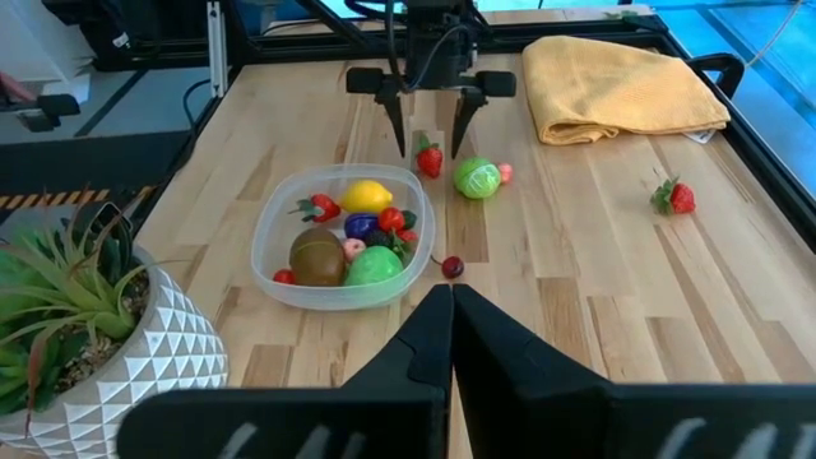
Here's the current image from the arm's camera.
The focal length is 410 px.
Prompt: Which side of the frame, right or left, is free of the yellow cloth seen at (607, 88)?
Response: Left

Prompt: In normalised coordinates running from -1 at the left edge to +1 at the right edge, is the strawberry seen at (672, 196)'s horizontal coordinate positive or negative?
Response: Positive

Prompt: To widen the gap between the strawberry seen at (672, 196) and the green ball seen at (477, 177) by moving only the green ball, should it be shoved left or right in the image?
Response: Left

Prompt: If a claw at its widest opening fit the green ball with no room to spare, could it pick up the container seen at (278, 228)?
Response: No

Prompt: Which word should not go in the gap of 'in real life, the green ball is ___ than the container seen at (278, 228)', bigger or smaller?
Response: Bigger

